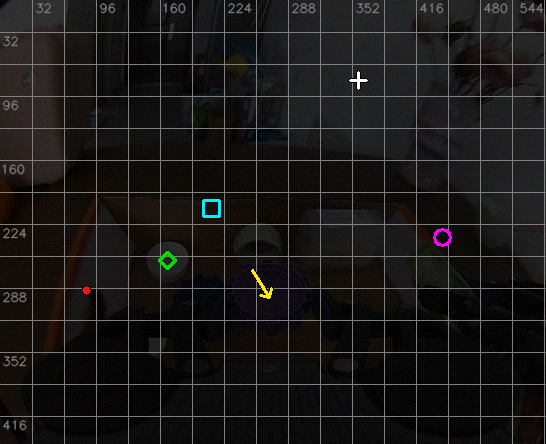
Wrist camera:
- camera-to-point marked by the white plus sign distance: 98.6 centimetres
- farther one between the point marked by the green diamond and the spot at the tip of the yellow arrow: The point marked by the green diamond
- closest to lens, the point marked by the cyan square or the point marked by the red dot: The point marked by the red dot
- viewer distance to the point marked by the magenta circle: 37.0 centimetres
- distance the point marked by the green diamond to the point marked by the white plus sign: 113.5 centimetres
